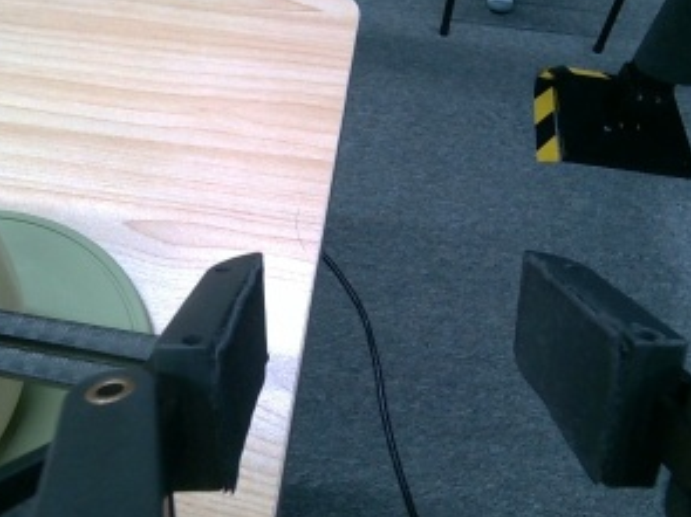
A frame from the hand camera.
Distance of the spot at pixel [479, 178] from camera < 2000 mm? Answer: yes
Distance of the spot at pixel [279, 33] from camera < 200 mm? Answer: no
Distance of the spot at pixel [261, 504] from camera < 90 mm? Answer: no
